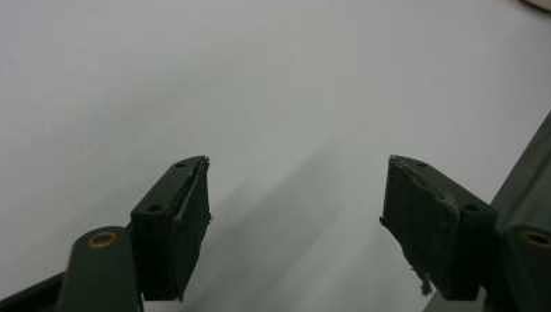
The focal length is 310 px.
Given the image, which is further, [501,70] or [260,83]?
[501,70]

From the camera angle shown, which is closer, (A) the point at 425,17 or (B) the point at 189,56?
(B) the point at 189,56

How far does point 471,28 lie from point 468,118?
0.074 m

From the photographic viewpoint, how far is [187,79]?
14.6cm

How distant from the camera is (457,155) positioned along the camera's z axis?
0.156 metres

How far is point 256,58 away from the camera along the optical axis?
159mm

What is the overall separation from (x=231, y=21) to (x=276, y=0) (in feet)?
0.108

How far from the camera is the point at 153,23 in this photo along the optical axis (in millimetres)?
156

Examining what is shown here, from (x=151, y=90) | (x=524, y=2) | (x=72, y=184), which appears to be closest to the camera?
(x=72, y=184)

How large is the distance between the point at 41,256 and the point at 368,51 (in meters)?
0.180

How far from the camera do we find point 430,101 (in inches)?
6.56

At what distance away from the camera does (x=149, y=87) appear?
141mm

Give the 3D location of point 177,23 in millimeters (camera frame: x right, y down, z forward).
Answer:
(-51, -70, 159)

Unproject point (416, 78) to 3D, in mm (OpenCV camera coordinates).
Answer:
(80, -44, 172)

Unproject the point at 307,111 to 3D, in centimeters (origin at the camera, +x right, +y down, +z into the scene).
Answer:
(1.6, -2.2, 15.1)

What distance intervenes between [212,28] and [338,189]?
0.106 m

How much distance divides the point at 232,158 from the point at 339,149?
50mm

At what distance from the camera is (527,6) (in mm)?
221

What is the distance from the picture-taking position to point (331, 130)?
0.488 feet

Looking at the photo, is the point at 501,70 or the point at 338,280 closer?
the point at 338,280

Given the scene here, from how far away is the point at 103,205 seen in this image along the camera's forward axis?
117mm

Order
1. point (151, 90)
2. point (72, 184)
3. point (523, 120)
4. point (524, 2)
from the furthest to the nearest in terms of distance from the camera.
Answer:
point (524, 2), point (523, 120), point (151, 90), point (72, 184)

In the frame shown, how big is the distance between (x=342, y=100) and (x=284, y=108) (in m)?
0.031
